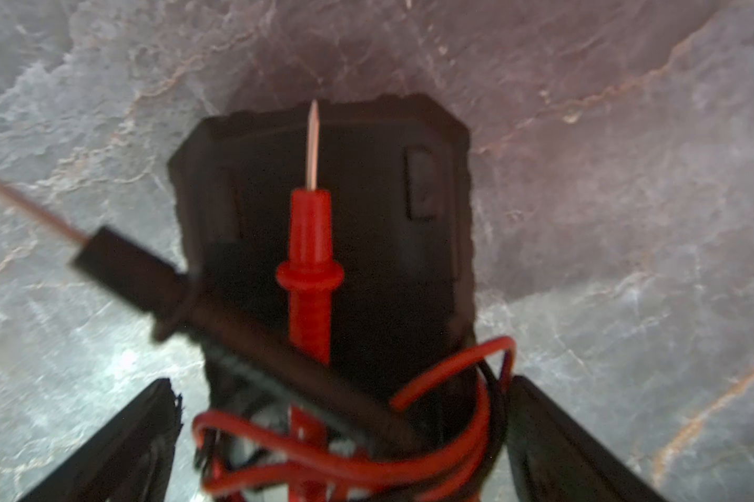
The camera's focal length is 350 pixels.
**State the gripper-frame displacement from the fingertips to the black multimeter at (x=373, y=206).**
Right by 0.3 inches, up by 2.1 inches, forward by 0.1 inches

